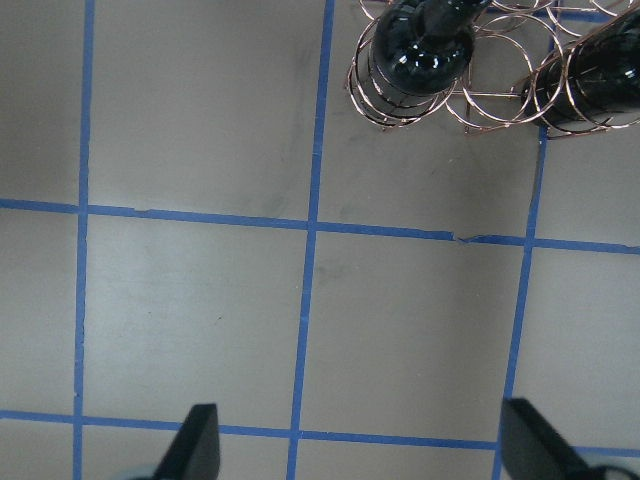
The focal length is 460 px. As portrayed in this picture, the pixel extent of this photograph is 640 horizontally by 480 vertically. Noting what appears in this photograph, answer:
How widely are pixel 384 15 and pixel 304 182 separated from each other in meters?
0.202

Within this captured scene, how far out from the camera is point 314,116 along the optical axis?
0.482m

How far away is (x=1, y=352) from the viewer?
1.662ft

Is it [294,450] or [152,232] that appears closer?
[152,232]

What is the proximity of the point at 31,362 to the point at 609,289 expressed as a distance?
2.115ft

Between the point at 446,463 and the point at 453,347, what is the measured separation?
13.9 centimetres

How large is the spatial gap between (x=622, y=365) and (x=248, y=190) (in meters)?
0.462

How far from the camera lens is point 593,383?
523 mm

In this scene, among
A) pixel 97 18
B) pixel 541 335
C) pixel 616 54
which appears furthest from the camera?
pixel 541 335

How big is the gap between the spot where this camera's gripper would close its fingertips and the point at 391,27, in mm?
258

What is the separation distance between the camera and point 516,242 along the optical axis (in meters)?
0.502

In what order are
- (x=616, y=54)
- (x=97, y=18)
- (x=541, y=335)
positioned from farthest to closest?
(x=541, y=335), (x=97, y=18), (x=616, y=54)

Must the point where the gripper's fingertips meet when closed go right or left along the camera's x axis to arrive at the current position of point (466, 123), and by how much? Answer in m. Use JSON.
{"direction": "right", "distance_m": 0.122}

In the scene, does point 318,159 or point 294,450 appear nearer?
point 318,159

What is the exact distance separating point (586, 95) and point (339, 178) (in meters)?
0.235

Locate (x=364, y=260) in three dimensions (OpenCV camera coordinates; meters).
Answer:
(0.042, 0.026, 0.501)

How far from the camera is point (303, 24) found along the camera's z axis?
0.470 metres

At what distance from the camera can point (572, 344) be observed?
517 mm

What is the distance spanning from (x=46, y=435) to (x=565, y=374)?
59.1 centimetres

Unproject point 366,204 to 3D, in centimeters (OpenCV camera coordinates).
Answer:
(4.3, -3.5, 49.4)

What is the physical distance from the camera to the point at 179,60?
0.472 meters

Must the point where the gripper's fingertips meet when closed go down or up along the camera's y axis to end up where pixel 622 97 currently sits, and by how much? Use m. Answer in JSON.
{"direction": "up", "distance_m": 0.161}

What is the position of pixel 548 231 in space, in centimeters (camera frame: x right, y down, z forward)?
(24.1, -0.6, 50.1)

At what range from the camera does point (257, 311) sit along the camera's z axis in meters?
0.506

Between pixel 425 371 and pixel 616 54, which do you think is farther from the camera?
pixel 425 371

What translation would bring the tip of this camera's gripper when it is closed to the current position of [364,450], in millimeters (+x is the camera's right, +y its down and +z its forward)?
(33, 184, 369)

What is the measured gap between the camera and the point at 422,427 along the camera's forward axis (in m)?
0.526
